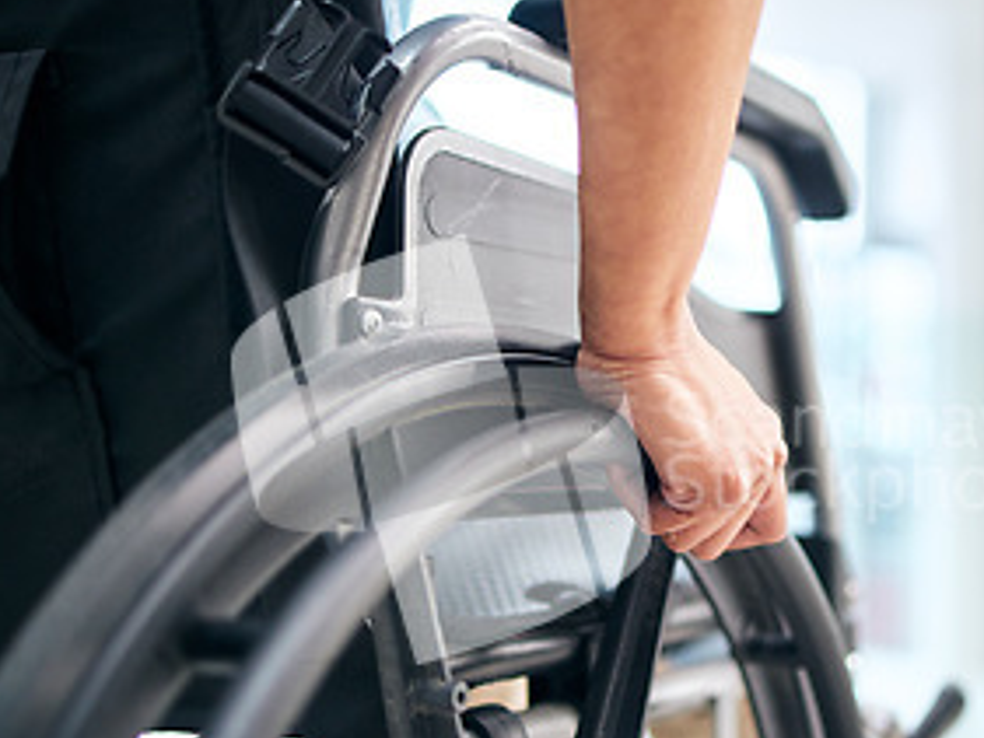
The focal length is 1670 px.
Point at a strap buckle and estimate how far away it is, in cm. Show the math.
Position in the image: (309, 89)
Edge pixels: (278, 155), (351, 15)
Apparent span = √((351 - 278)² + (155 - 15)²) = 158 px
Real span ≈ 5.2 cm
Depth = focal length × real span / apparent span = 1670 × 5.2 / 158 = 55.0 cm
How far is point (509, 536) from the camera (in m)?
0.680
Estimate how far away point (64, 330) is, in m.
0.588
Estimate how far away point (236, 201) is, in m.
0.573
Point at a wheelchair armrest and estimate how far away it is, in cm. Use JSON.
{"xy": [758, 120], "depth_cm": 81.2}
